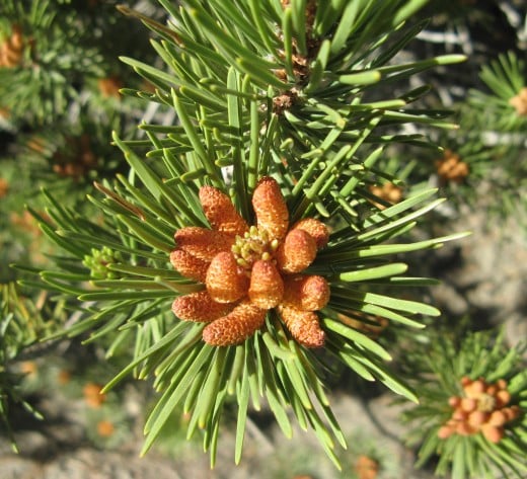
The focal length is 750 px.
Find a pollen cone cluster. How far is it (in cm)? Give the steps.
Pixel: (251, 268)
Endpoints: (201, 202), (322, 339)
Apparent span = √((322 - 201)² + (339 - 202)²) = 183 px
Real span ≈ 3.3 cm
Depth = focal length × real span / apparent span = 750 × 3.3 / 183 = 13.5 cm
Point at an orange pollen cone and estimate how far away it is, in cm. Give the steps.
Pixel: (234, 326)
Endpoints: (204, 340), (265, 311)
Apparent span = √((265 - 204)² + (340 - 311)²) = 68 px
Real span ≈ 1.2 cm
Depth = focal length × real span / apparent span = 750 × 1.2 / 68 = 13.2 cm
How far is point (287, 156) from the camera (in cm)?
15.1
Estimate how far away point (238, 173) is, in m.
0.139
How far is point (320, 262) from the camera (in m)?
0.145
